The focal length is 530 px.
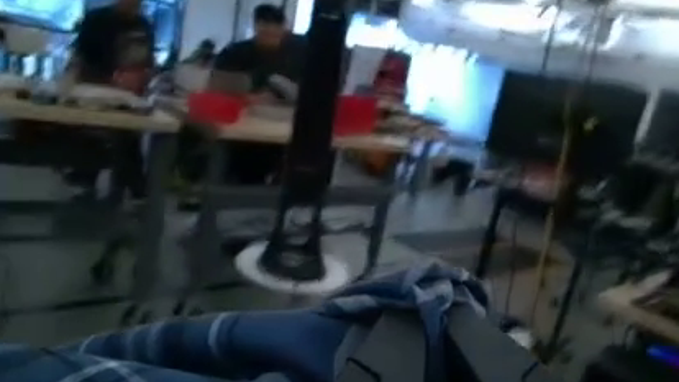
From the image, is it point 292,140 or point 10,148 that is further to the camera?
point 10,148

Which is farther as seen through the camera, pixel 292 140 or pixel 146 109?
pixel 146 109

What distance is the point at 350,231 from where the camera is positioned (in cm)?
336.7

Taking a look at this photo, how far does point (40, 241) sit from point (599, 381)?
2.86 metres

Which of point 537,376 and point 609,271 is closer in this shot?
point 537,376

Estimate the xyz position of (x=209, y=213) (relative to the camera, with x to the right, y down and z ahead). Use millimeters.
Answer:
(-576, 106, 2407)

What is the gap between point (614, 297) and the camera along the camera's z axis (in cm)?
201.0

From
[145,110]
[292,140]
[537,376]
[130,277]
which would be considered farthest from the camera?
[130,277]

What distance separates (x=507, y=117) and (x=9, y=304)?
8.179 ft

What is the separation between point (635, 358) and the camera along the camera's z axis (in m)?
1.85

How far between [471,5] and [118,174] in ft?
9.81

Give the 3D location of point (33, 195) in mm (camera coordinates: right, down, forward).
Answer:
(-1677, 32, 3021)

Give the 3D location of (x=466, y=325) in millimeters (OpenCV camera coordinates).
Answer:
(21, 22, 86)

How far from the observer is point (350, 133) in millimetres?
2891

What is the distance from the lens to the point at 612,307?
1968mm

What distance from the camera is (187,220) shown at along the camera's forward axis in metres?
2.95

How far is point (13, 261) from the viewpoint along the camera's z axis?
2780mm

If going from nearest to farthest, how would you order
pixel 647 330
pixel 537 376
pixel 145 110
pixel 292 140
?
pixel 537 376 < pixel 292 140 < pixel 647 330 < pixel 145 110

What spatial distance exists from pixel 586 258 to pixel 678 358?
31.00 inches

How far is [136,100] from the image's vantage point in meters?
2.38

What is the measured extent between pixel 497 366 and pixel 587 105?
2643 millimetres

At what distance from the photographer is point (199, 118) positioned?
7.777 ft

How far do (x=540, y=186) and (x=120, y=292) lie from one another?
2.19 meters
